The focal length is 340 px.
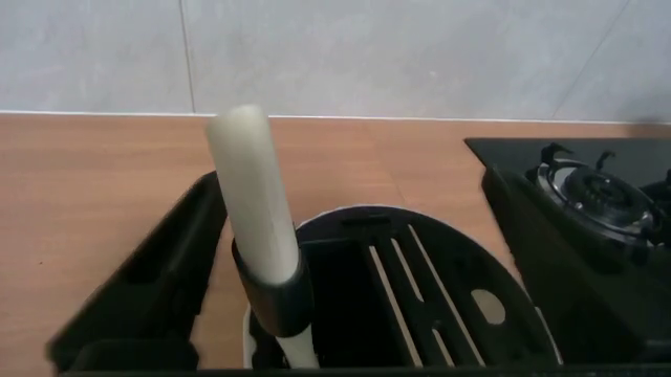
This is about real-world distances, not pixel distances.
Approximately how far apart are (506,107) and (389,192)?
450 mm

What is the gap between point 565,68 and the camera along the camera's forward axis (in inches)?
29.19

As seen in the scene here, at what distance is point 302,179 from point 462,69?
1.368 feet

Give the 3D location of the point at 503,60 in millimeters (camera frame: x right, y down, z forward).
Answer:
(347, -266, 683)

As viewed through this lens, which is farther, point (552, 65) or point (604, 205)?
point (552, 65)

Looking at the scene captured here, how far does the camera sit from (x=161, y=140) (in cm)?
50.8

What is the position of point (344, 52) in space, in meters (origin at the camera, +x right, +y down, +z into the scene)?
(0.019, -0.241, 0.591)

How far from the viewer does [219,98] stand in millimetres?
599

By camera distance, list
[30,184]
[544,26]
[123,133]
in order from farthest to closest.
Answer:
[544,26], [123,133], [30,184]

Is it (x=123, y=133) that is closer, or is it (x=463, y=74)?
(x=123, y=133)

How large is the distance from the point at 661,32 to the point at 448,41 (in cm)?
47.9

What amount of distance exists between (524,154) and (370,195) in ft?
1.228

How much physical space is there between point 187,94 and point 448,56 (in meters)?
0.485

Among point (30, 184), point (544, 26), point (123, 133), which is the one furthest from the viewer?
point (544, 26)

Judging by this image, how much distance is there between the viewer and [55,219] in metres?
0.375

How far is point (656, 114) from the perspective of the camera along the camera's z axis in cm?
83.9

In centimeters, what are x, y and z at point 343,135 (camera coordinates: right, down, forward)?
(1.8, -10.0, 61.5)

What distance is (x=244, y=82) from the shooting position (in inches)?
23.11

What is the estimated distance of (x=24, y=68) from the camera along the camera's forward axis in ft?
1.619

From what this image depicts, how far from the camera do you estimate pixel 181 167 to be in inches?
18.72

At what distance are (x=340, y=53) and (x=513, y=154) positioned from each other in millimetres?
391

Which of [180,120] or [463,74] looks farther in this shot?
[463,74]

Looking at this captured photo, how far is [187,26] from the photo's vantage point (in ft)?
1.653
